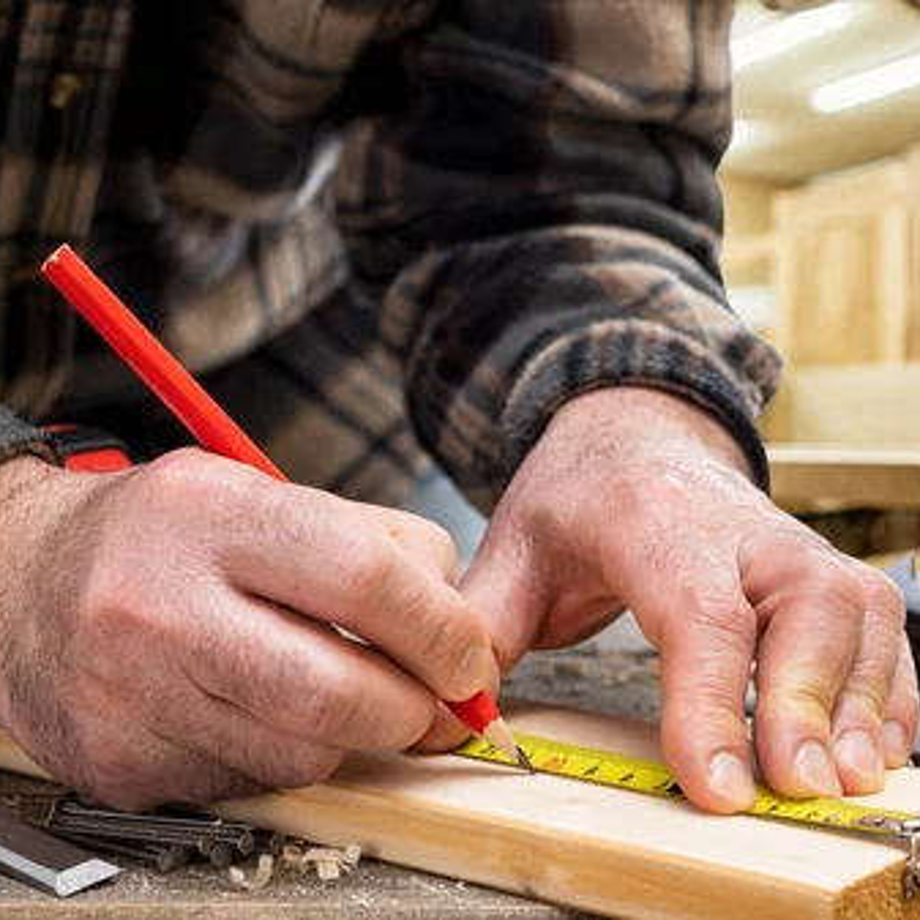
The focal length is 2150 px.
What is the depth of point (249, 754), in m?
0.513
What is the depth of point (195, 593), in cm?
50.2
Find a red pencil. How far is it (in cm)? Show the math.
Pixel: (211, 427)
Opposite edges: (53, 257), (533, 771)
Size in pixels = sqrt((533 - 53)^2 + (771 - 257)^2) = 703 px
True size ≈ 17.5 cm
Distance from the camera = focal length * true size / size in pixels = 2150 * 17.5 / 703 = 53.5 cm
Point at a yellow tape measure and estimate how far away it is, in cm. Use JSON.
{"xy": [773, 806], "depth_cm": 51.2}
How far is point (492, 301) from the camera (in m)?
0.765
